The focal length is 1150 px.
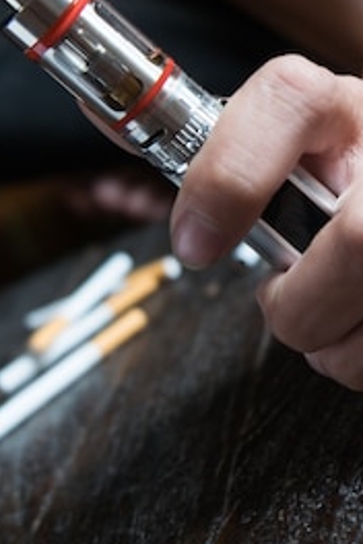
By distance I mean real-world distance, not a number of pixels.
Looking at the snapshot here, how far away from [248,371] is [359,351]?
0.15 metres

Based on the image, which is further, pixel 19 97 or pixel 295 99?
pixel 19 97

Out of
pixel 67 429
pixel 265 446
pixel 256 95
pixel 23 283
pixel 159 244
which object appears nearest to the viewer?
pixel 256 95

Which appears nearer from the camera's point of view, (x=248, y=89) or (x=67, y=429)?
(x=248, y=89)

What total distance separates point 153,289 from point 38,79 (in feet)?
1.21

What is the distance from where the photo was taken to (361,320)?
1.29 feet

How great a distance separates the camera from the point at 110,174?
112 cm

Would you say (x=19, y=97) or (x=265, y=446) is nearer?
(x=265, y=446)

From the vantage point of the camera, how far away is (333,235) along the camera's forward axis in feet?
1.22

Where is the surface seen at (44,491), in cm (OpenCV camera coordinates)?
(-7, 11, 56)

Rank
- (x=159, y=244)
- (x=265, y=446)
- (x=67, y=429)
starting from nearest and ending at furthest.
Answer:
(x=265, y=446)
(x=67, y=429)
(x=159, y=244)

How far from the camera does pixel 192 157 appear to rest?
0.40 metres

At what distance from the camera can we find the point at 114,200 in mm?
1079

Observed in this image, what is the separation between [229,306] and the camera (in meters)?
0.66

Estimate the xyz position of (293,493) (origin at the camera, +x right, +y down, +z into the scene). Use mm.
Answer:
(41, 80, 416)

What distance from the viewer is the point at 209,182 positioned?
37 cm

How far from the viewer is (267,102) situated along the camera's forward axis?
0.38 meters

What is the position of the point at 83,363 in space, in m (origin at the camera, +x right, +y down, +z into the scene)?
(-0.06, 0.05, 0.69)

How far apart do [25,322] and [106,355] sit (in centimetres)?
18

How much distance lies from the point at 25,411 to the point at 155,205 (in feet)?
1.21

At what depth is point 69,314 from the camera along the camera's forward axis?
792 millimetres

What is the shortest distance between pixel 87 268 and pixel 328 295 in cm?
53

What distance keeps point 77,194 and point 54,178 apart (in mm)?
39
